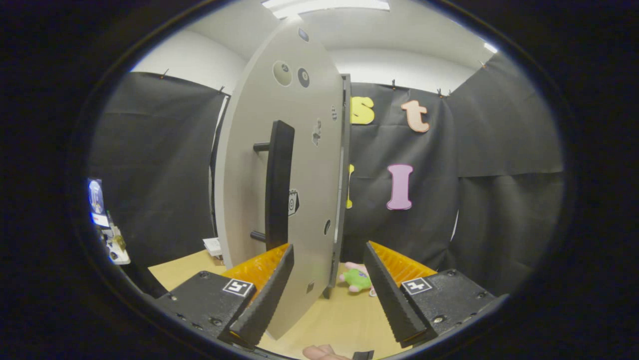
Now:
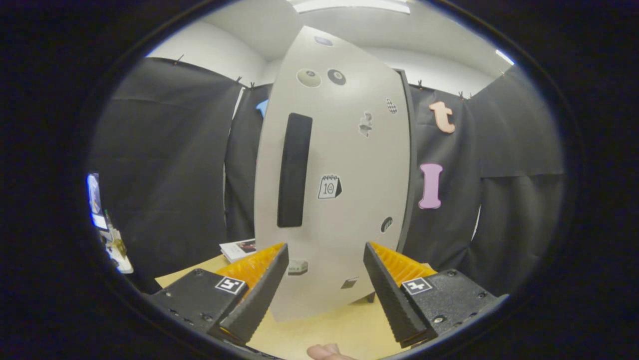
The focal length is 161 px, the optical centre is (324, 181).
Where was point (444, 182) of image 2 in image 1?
[415, 182]
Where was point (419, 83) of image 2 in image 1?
[392, 82]
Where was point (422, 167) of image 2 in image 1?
[390, 168]
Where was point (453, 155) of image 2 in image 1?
[426, 155]
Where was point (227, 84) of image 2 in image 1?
[211, 94]
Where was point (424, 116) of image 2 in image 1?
[395, 116]
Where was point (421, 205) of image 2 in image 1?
[389, 206]
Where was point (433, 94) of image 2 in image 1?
[407, 93]
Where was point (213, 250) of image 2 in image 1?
[199, 245]
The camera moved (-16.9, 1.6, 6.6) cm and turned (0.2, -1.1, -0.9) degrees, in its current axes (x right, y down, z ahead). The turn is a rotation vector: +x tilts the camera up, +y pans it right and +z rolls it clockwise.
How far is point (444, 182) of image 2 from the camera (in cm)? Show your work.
In image 1: (415, 182)
Lens distortion: too large to triangulate
Depth by eye ≈ 77.7 cm
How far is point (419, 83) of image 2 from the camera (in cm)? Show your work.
In image 1: (392, 82)
Lens distortion: too large to triangulate
Depth by eye ≈ 81.2 cm
